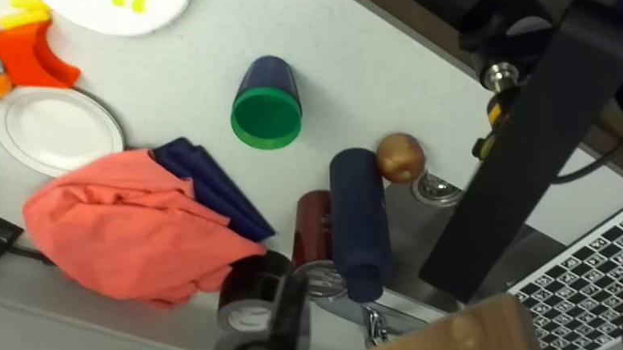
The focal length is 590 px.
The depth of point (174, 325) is 101 centimeters.
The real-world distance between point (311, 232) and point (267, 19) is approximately 29 centimeters.
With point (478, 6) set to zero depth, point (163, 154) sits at -84 centimeters.
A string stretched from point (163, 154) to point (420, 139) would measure 35 centimeters.
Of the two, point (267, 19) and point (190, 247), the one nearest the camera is point (267, 19).
